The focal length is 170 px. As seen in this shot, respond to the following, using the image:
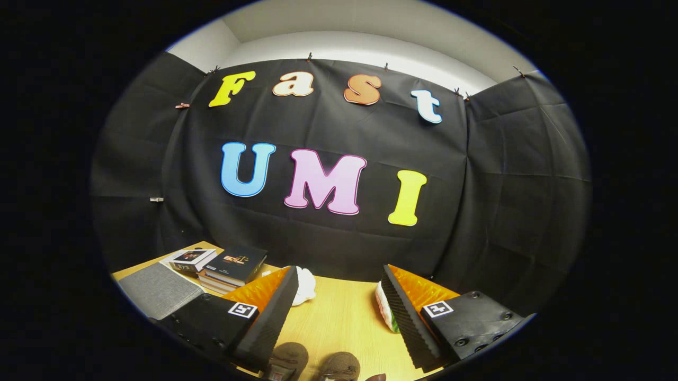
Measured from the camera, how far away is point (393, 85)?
2.665ft

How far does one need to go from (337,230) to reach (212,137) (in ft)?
3.207

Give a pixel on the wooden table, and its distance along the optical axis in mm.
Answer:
[344,323], 426 mm

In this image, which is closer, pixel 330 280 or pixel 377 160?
pixel 330 280

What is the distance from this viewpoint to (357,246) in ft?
2.880

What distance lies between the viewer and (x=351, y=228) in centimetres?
86.7

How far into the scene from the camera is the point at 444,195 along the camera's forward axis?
89.6 cm

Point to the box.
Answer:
(159, 290)

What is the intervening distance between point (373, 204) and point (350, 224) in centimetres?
15.9

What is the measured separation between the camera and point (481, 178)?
786 mm

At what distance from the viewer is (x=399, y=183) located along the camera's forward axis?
86.7 centimetres

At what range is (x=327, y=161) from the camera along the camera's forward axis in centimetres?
82.9

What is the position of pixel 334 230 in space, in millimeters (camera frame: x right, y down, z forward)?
(-46, 195, 862)

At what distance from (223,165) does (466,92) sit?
5.751ft

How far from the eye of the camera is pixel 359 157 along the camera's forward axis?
838 millimetres

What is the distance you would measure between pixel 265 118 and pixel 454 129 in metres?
1.145

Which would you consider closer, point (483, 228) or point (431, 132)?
point (483, 228)

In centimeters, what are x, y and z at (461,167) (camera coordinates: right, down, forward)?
(74.1, -21.6, 89.6)
